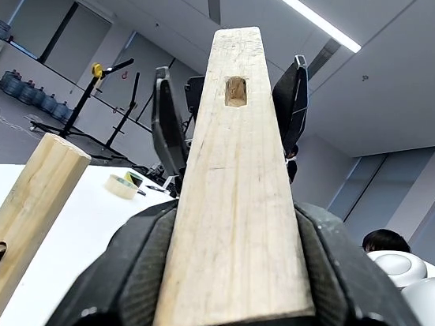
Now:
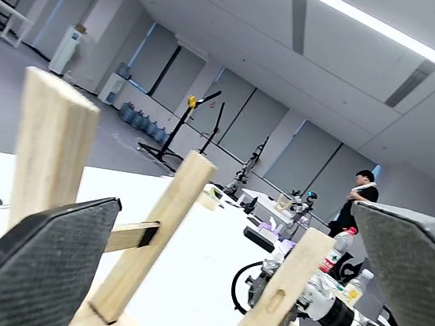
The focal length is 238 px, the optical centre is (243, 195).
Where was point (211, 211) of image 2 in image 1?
[127, 200]
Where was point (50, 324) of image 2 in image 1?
on the gripper
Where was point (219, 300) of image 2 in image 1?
hidden
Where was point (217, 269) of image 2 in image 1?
hidden
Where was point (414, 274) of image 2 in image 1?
on the gripper
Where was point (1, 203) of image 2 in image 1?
out of view
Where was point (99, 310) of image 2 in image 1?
out of view
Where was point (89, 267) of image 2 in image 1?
on the gripper
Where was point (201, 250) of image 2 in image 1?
hidden
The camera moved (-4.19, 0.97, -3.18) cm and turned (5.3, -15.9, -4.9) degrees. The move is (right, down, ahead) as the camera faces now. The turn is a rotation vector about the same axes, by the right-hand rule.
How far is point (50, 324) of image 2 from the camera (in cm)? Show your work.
Same point in image 1: it moves with the camera, so can't triangulate
Estimated depth: about 6.0 cm
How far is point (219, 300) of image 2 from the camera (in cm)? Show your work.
Same point in image 1: hidden, so can't triangulate
Estimated depth: about 50.3 cm
